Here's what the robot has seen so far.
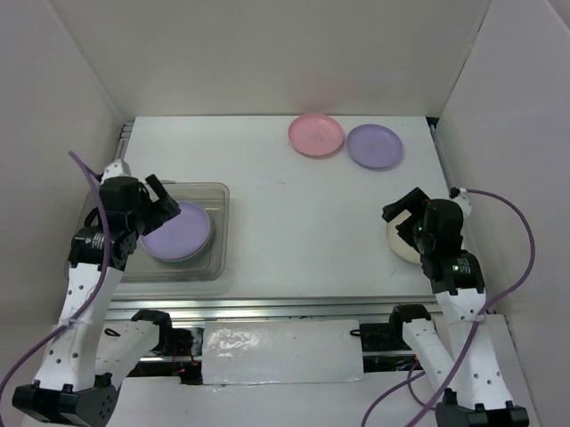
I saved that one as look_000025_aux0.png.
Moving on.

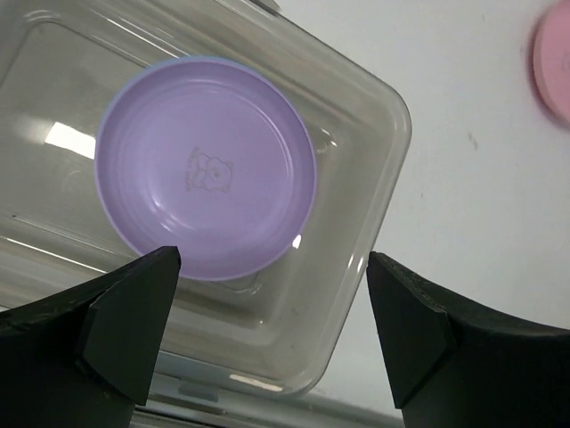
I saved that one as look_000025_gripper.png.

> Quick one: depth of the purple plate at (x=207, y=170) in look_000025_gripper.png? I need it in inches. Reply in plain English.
12.4 inches.
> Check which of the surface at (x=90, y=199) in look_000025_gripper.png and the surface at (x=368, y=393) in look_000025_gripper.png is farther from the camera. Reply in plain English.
The surface at (x=368, y=393) in look_000025_gripper.png.
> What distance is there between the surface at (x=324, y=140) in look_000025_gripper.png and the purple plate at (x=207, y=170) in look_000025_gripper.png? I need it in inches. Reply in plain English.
roughly 6.1 inches
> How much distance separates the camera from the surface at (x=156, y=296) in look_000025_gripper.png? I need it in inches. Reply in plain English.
I'd estimate 5.0 inches.
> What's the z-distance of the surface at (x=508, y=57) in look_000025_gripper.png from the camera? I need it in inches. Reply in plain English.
Depth: 19.8 inches.
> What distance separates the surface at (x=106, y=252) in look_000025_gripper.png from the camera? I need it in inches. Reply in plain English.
Roughly 13.2 inches.
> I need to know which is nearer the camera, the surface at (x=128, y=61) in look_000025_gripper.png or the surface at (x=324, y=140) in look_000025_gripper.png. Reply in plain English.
The surface at (x=128, y=61) in look_000025_gripper.png is in front.
